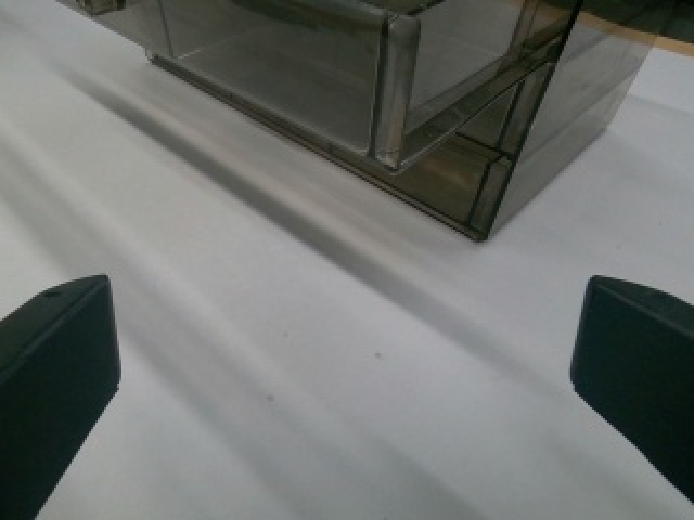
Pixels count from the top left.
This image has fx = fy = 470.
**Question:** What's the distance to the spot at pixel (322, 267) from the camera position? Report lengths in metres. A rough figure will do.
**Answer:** 0.17 m

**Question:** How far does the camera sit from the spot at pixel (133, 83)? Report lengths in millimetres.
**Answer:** 263 mm

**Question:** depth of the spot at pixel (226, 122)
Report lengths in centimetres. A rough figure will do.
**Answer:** 24 cm

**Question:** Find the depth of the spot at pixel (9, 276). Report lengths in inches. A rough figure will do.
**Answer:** 6 in

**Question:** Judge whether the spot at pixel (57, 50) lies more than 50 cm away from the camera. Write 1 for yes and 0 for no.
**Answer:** 0

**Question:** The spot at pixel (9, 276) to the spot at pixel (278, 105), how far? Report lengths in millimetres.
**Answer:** 117 mm

